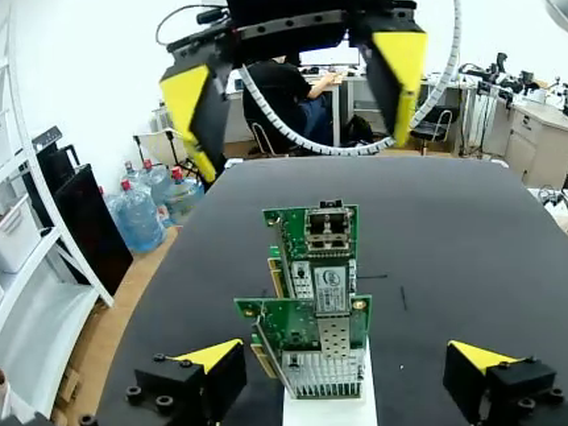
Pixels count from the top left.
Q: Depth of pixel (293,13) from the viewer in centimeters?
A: 12.3 centimeters
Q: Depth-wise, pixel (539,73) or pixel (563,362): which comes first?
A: pixel (563,362)
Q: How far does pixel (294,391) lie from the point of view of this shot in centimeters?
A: 18.4 centimeters
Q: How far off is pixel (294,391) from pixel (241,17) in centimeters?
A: 25.4 centimeters
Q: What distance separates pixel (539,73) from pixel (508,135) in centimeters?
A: 146.6 centimeters
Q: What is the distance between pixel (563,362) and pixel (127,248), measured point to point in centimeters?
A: 200.0 centimeters
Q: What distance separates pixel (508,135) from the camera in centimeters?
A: 152.5 centimeters
